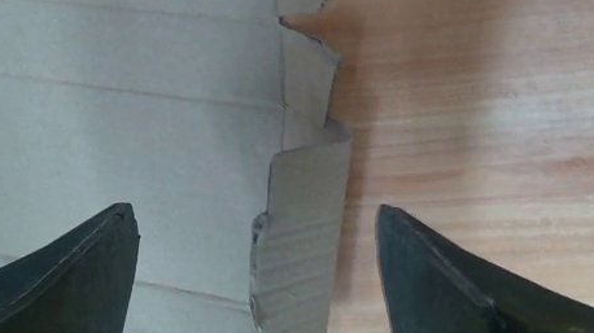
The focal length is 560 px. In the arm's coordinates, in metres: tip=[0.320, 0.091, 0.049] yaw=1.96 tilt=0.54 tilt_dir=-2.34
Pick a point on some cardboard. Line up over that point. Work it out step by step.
Cardboard: at (88, 77)
Where the gripper would land: (270, 163)
Offset right in the image ≈ -0.062 m
Offset up in the image ≈ 0.026 m
Image right, in the arm's axes = (cos(yaw), sin(yaw)) = (cos(1.96), sin(1.96)) = (-0.379, 0.925)
Image up, in the arm's axes = (-sin(yaw), cos(yaw)) = (-0.925, -0.379)
Move = offset right × image right + offset up × image up = -0.062 × (-0.379, 0.925) + 0.026 × (-0.925, -0.379) = (-0.001, -0.067) m
Target = tip + move = (0.320, 0.091) + (-0.001, -0.067) = (0.319, 0.024) m
Distance to move = √((-0.001)² + (-0.067)²) = 0.067 m
Lined up before moving (within 0.02 m)? 0.067 ≥ 0.02, so no
